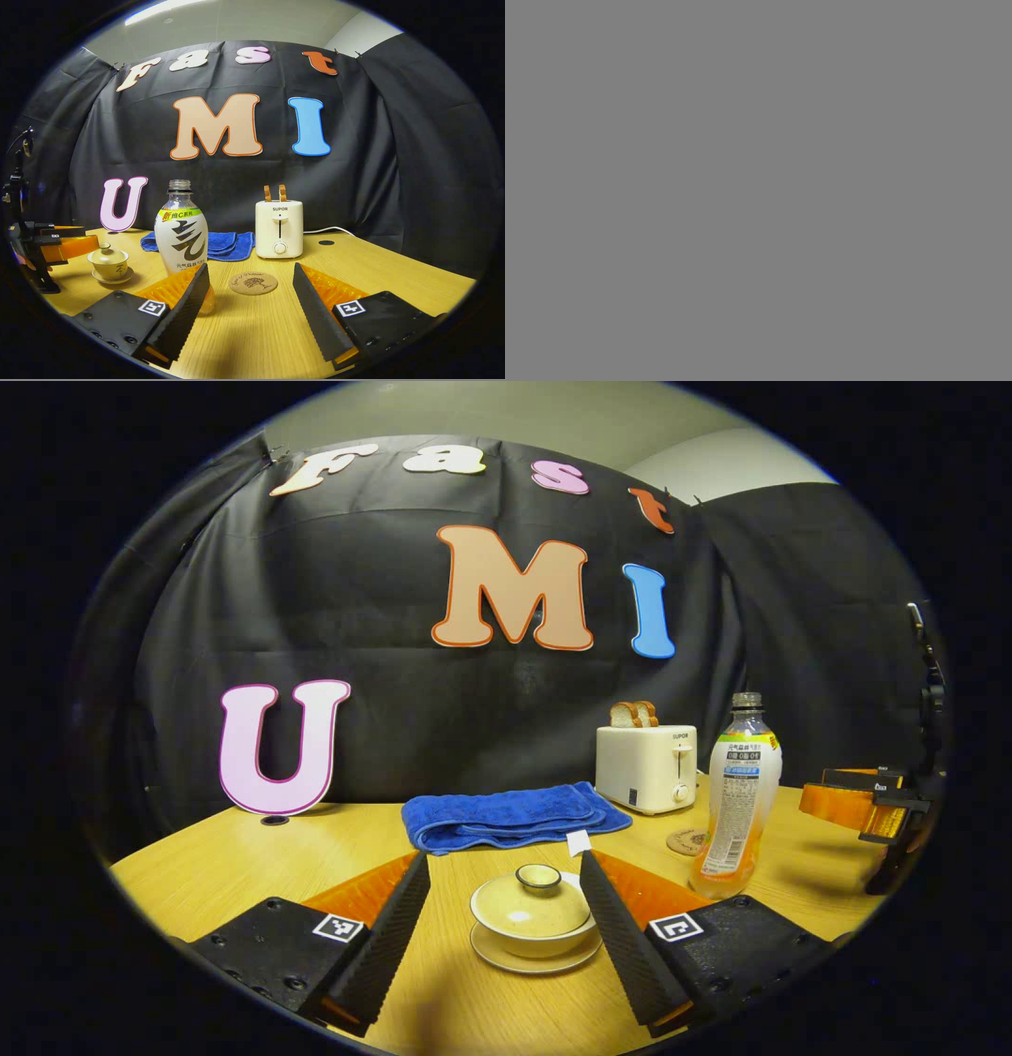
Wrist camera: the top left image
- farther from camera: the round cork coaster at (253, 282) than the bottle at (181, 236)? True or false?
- True
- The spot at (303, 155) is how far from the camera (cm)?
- Roughly 72.4 cm
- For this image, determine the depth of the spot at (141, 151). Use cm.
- Roughly 69.6 cm
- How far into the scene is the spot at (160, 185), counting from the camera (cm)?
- Roughly 69.4 cm
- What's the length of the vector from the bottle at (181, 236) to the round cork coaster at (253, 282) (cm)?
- Roughly 20.1 cm
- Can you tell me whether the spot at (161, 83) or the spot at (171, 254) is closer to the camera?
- The spot at (171, 254)
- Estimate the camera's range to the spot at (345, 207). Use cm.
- Roughly 65.1 cm
